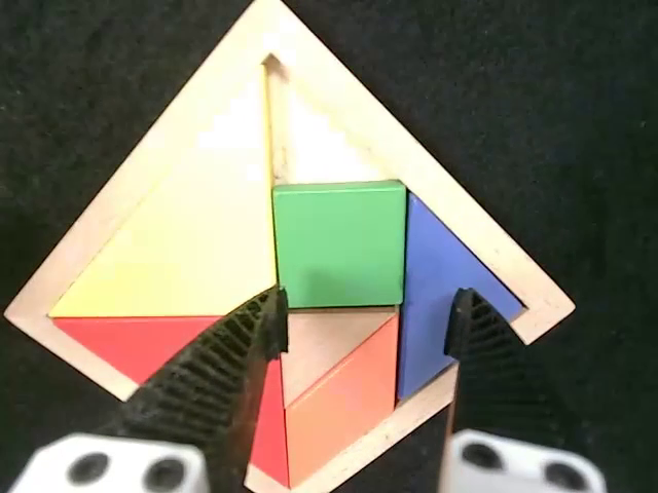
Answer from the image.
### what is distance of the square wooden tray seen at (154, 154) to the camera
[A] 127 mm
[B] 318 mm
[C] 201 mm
[A]

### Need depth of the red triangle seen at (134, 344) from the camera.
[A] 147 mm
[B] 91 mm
[A]

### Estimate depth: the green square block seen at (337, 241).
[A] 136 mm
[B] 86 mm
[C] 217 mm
[A]

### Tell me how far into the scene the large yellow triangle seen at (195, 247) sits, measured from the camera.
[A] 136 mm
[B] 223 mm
[A]

